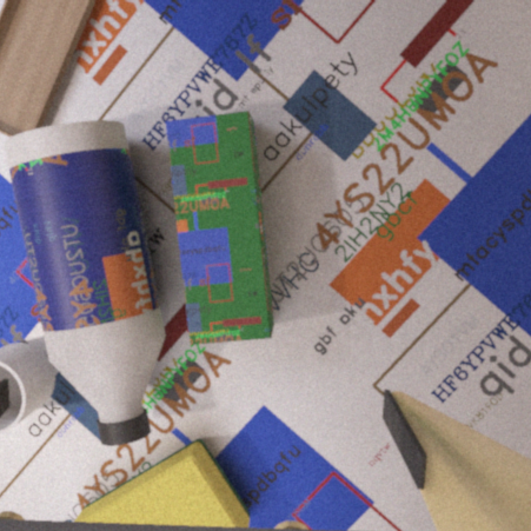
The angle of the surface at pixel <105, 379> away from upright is 59 deg.
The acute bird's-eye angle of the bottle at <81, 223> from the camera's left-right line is 80 deg.
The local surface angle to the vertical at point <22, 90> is 90 deg.
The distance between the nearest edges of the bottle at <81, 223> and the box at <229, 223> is 17 mm.
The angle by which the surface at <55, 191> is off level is 0 deg.
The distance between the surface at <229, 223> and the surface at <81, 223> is 78 mm.
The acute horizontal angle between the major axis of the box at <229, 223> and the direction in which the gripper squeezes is 83 deg.
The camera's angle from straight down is 5 deg.
